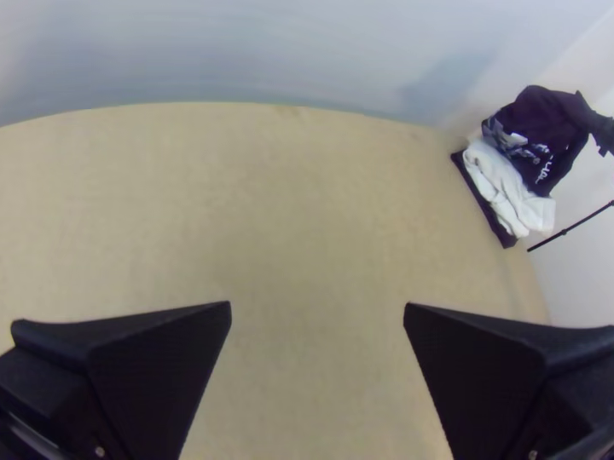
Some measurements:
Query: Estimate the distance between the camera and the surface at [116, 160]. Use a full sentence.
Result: The surface at [116, 160] lies at roughly 0.281 m from the camera.
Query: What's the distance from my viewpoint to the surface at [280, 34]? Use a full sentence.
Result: The camera is separated from the surface at [280, 34] by 0.434 m.
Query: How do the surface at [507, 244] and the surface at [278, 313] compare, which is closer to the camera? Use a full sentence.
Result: The surface at [507, 244] and the surface at [278, 313] differ in depth, and the closer of them is the surface at [278, 313].
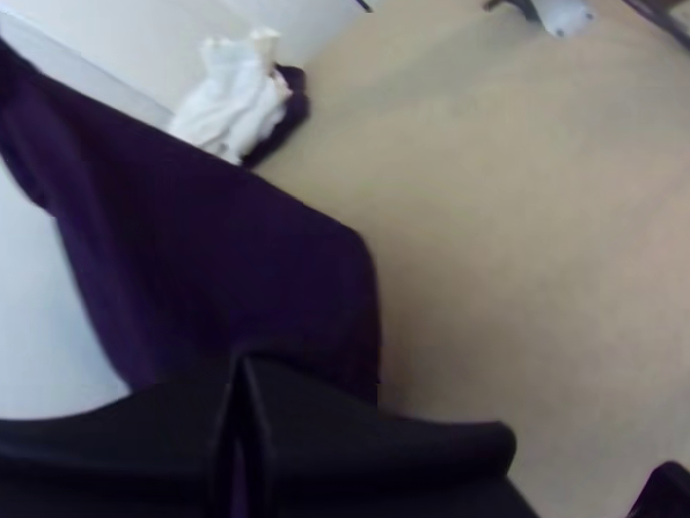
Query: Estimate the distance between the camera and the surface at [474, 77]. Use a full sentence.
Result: The surface at [474, 77] lies at roughly 0.350 m from the camera.
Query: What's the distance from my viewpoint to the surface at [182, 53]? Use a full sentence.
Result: The camera is separated from the surface at [182, 53] by 1.143 m.
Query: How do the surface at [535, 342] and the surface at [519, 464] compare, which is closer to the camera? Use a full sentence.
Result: The surface at [535, 342] and the surface at [519, 464] differ in depth, and the closer of them is the surface at [519, 464].
